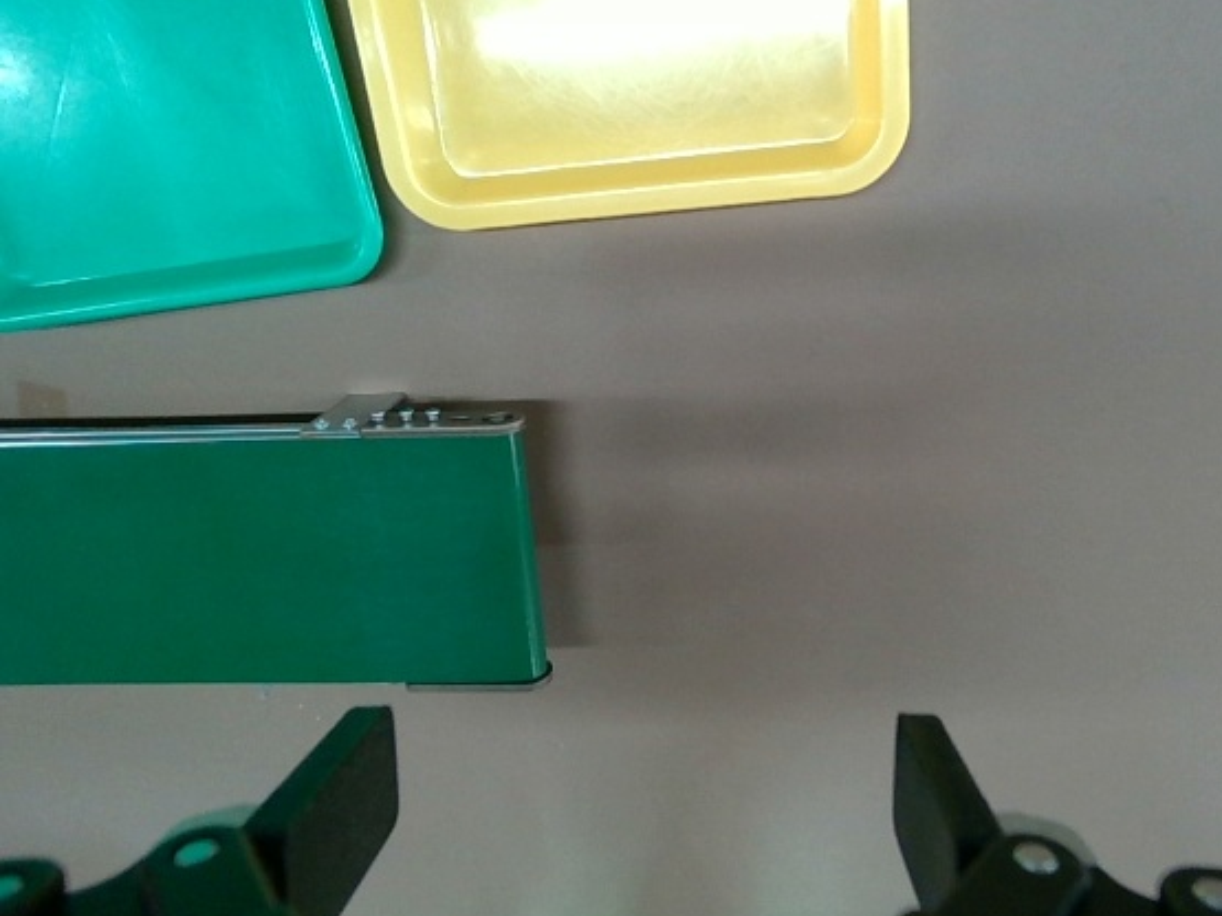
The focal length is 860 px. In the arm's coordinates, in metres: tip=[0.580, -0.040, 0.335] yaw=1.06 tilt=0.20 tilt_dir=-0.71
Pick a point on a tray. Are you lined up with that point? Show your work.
Tray: pixel (584, 56)
Going straight down, the gripper lands at: (707, 347)
Offset right in the picture: about -0.061 m
Offset up in the picture: about 0.155 m
Picture right, in the arm's axes = (cos(yaw), sin(yaw)) = (cos(1.06), sin(1.06)) = (0.489, 0.872)
Picture up, in the arm's axes = (-sin(yaw), cos(yaw)) = (-0.872, 0.489)
Move = offset right * picture right + offset up * picture up = -0.061 * (0.489, 0.872) + 0.155 * (-0.872, 0.489) = (-0.165, 0.023) m
Goal = tip + move = (0.580, -0.040) + (-0.165, 0.023) = (0.415, -0.017) m
Distance to move = sqrt((-0.165)^2 + 0.023^2) = 0.167 m
Lined up (within 0.02 m)? 0.167 >= 0.02, so no
